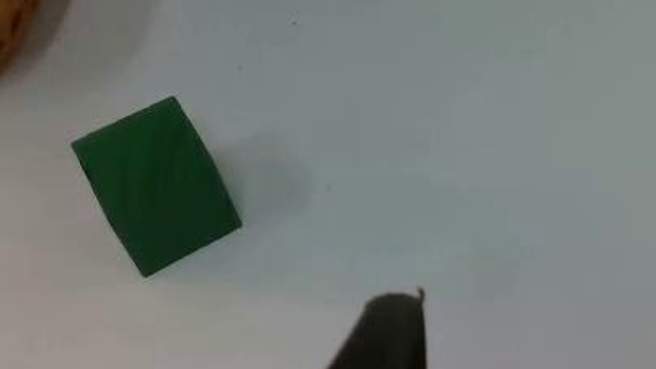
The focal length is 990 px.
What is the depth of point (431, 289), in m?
0.439
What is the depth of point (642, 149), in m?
0.481
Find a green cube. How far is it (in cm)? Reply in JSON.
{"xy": [150, 170], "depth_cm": 42.9}
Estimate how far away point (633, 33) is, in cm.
53.0
